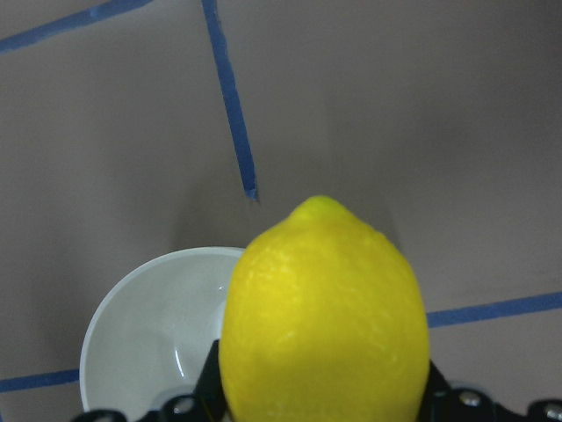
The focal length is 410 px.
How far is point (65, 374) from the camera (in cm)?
28.9
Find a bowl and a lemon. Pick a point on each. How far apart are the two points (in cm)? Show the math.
Bowl: at (154, 325), depth ≈ 23.9 cm
Lemon: at (325, 342), depth ≈ 10.2 cm
Difference in the image plane ≈ 9.2 cm
Depth difference = 23.9 - 10.2 = 13.7 cm
Straight-line distance = √(difference in the image plane² + depth difference²) = √(9.2² + 13.7²) = 16.5 cm
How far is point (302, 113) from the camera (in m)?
0.242
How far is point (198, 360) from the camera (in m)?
0.252
